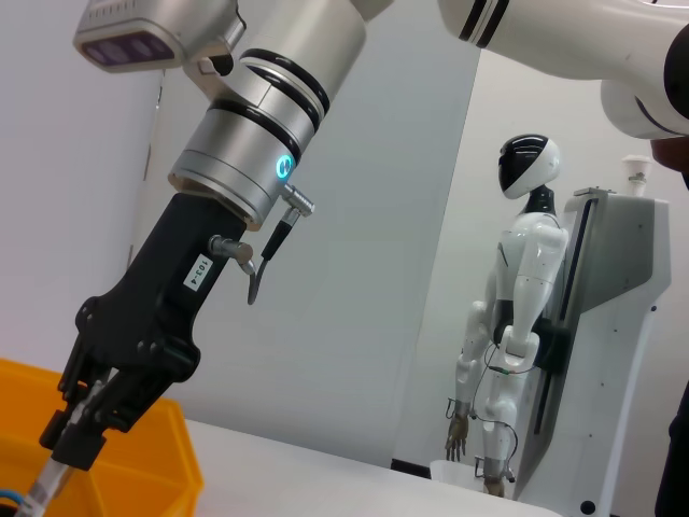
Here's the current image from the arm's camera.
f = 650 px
Seen from the camera, the pen at (44, 484) lies at a depth of 0.36 metres.
The estimated depth of the spot at (27, 481) from the camera is 0.40 metres.
In the real scene, the pen at (44, 484) and the yellow bin at (160, 463) are separated by 0.17 metres, point to point.
Along the depth axis, the spot at (460, 294) lies beyond the spot at (565, 282) by 0.73 metres.
